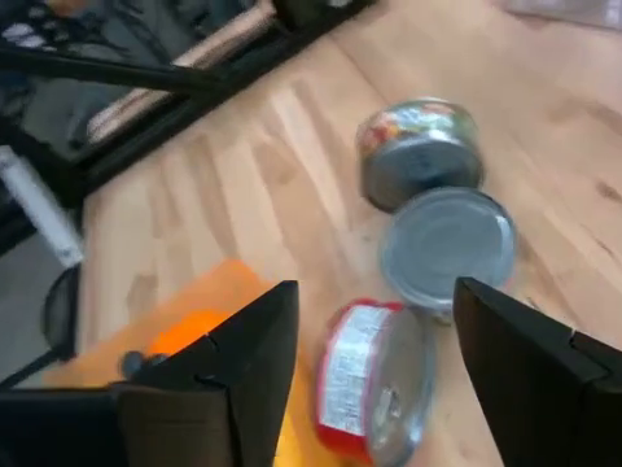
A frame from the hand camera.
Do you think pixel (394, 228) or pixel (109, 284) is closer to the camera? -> Pixel (394, 228).
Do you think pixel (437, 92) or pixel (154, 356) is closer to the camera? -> Pixel (154, 356).
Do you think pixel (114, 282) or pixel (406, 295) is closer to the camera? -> Pixel (406, 295).
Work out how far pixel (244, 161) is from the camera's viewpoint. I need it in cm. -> Around 45.6 centimeters.
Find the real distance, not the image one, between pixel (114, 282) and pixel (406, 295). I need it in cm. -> Around 32.6 centimeters.
